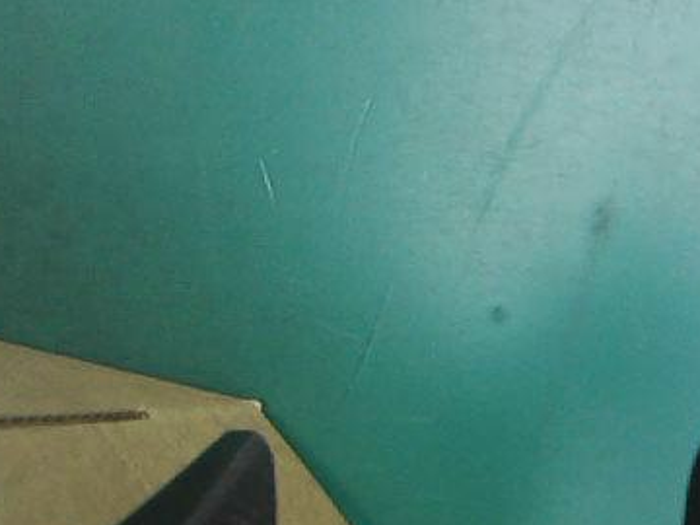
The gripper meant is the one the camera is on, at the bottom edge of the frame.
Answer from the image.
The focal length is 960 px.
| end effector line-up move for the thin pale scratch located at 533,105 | 0.6 in right, then 0.7 in up |
